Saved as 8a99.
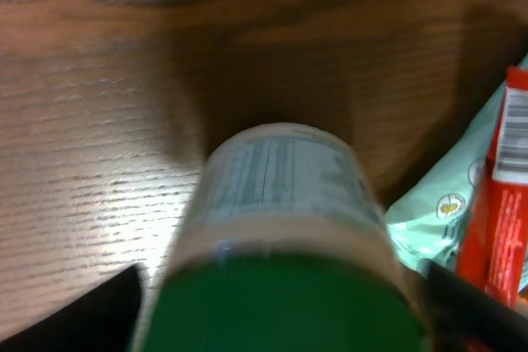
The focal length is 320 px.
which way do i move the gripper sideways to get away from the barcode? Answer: Left.
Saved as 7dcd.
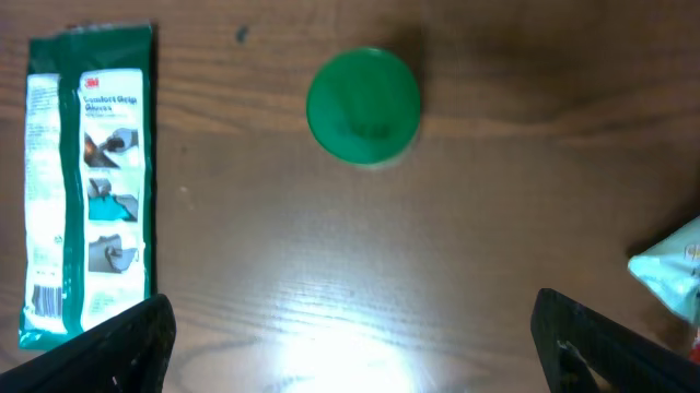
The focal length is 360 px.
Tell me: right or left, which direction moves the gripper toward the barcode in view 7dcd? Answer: Left.
